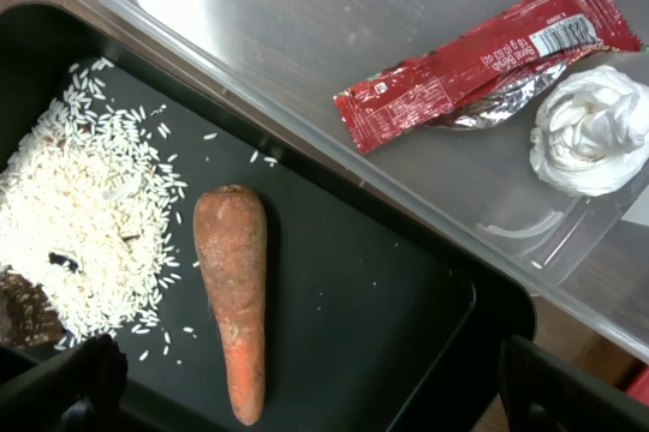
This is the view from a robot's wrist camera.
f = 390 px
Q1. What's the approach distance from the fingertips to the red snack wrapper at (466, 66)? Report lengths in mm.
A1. 117mm

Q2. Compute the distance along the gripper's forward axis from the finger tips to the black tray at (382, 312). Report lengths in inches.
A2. 3.9in

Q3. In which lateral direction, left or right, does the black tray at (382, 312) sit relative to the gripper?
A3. right

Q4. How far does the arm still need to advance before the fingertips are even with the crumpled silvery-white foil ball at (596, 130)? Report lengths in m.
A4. 0.089m

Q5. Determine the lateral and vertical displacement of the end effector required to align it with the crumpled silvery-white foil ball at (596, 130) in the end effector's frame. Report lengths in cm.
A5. right 11.9cm and up 3.5cm

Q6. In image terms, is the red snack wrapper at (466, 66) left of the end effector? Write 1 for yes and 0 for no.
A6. 0

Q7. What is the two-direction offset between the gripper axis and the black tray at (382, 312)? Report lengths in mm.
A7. right 40mm and down 70mm

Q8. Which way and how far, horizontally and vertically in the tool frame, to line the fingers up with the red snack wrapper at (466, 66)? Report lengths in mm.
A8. right 71mm and up 56mm

